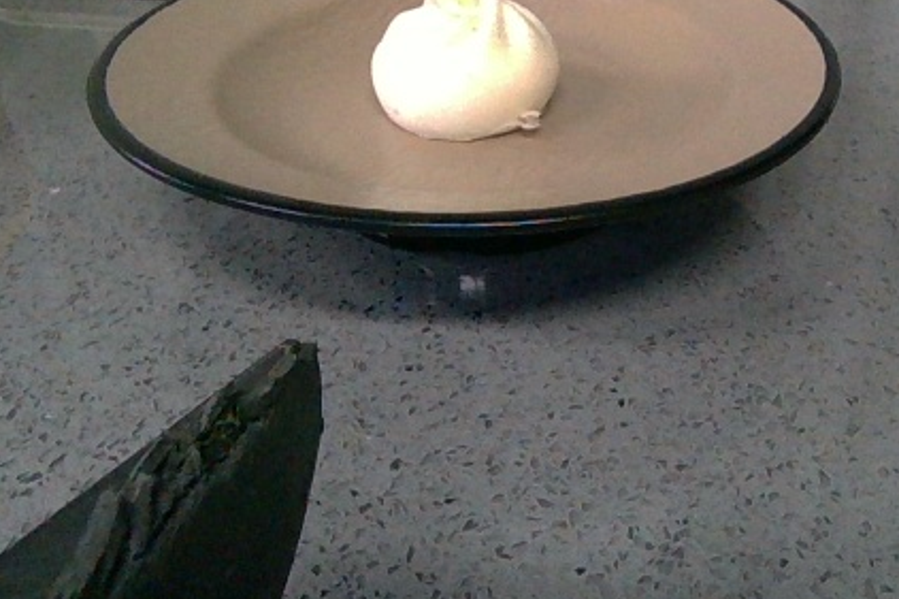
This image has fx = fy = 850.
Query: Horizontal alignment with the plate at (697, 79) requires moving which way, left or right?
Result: My answer: right.
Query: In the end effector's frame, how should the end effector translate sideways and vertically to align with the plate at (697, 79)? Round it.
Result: Go 3 centimeters to the right and 5 centimeters down.
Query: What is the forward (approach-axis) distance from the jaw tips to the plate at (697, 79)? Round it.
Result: 19 centimeters ahead.
